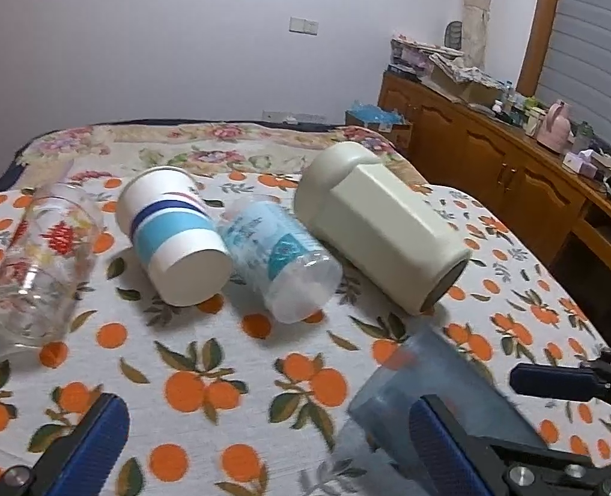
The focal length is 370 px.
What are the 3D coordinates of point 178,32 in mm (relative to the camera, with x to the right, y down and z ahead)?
(-660, -1226, 1718)

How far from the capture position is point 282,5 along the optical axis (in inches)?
71.18

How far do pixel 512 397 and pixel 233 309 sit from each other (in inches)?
8.72

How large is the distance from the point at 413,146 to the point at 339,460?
2107 millimetres

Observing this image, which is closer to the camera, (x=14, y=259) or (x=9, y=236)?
(x=14, y=259)

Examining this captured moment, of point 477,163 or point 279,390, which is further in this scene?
point 477,163

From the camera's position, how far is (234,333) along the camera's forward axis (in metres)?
0.232

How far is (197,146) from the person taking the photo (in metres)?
1.174

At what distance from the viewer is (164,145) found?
3.767ft

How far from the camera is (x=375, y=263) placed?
0.886ft

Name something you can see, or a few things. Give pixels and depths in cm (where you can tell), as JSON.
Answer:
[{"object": "cream mug", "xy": [381, 221], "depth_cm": 26.4}, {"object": "clear plastic cup", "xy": [279, 269]}, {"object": "clear printed glass", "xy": [44, 269]}]

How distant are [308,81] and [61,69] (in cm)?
147.8

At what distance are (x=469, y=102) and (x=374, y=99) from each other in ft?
2.719

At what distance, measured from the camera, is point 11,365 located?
0.547 ft

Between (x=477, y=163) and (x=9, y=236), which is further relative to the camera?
(x=477, y=163)

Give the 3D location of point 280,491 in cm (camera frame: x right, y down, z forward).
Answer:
(-1.0, 12.0, 15.4)

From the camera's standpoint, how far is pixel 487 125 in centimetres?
153.6

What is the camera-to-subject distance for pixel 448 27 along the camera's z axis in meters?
2.123
